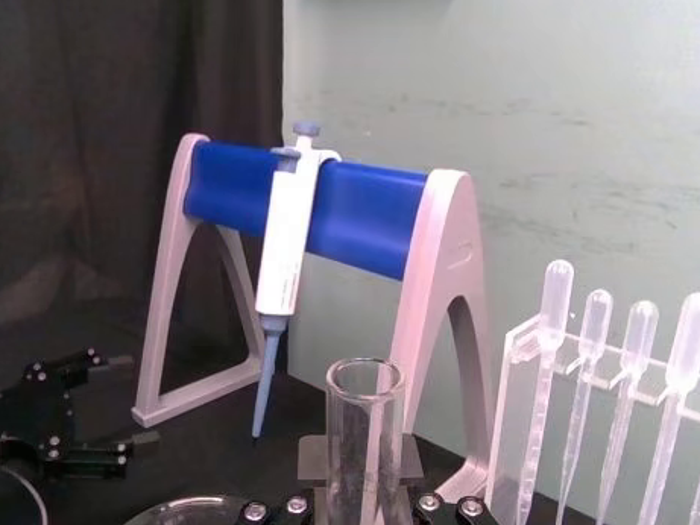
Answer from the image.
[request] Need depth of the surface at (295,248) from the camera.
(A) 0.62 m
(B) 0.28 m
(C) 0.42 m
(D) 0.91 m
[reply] C
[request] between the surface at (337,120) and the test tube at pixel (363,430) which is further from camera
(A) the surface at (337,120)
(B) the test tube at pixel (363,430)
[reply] A
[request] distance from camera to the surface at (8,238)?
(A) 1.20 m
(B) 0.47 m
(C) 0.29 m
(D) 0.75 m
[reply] D
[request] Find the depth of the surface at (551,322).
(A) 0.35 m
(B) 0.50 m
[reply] A
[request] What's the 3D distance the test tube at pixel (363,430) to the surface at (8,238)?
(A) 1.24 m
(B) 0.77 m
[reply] B
